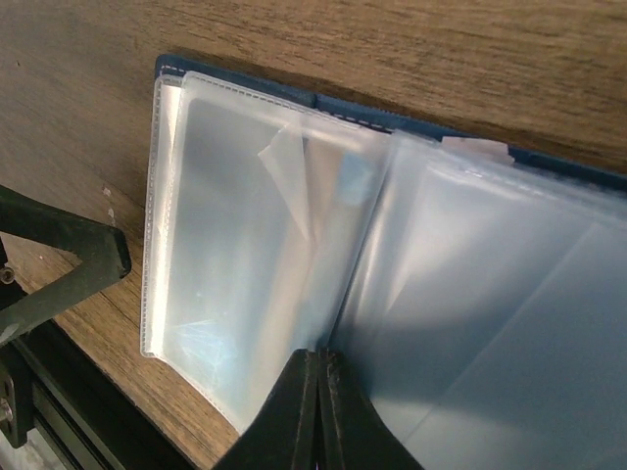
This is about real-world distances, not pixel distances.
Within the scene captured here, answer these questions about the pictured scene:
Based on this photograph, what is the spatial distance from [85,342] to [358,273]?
0.16 meters

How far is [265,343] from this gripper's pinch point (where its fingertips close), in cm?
1.9

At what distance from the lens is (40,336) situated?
9.02 inches

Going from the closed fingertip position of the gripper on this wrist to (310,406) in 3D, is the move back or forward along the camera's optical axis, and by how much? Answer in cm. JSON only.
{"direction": "back", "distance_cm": 2.6}

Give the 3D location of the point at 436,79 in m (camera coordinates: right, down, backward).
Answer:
(0.024, -0.030, -0.073)

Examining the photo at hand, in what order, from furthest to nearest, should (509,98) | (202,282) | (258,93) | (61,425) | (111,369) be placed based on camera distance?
(61,425) → (111,369) → (202,282) → (258,93) → (509,98)

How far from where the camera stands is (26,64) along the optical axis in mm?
161

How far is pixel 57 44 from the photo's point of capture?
5.72 inches

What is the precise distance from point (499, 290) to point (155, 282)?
0.11 meters

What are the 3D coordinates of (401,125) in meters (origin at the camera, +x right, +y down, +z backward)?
(0.018, -0.022, -0.078)

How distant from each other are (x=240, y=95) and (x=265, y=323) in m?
0.06

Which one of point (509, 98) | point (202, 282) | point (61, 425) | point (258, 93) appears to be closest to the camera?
point (509, 98)

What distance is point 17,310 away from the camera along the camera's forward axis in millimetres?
124

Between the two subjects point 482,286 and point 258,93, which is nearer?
point 482,286

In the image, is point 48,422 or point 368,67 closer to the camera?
point 368,67

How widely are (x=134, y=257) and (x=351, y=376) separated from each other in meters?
0.10

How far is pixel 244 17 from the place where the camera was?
0.312ft

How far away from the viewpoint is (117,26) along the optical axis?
0.12m

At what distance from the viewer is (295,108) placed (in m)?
0.09

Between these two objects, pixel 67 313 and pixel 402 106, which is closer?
pixel 402 106

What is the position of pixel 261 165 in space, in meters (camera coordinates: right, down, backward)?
(-0.013, -0.017, -0.096)

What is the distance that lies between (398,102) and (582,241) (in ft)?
0.14

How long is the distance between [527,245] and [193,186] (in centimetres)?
8.8

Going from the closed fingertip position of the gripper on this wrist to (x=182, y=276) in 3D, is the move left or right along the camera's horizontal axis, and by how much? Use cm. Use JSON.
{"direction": "left", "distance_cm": 4.4}

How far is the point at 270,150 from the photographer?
0.09 meters

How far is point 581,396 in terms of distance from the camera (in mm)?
66

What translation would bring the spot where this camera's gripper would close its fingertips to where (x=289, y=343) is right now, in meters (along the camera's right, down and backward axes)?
(-0.007, -0.006, -0.006)
